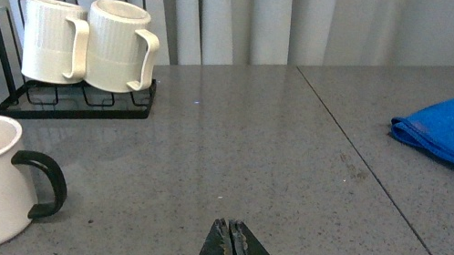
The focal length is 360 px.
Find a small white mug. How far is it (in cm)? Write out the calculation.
Position in the image: (56, 25)
Edges: (53, 83), (57, 1)
Size in the image = √((57 - 53)² + (83 - 1)²) = 82 px
Real size ≈ 10.4 cm
Distance from the camera = focal length × real size / size in the image = 360 × 10.4 / 82 = 45.7 cm
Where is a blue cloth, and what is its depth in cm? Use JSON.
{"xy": [443, 128], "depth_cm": 43.9}
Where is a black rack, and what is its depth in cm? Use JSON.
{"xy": [37, 100], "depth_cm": 59.2}
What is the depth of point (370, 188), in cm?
38.0
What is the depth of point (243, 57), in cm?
77.1
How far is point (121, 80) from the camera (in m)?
0.481
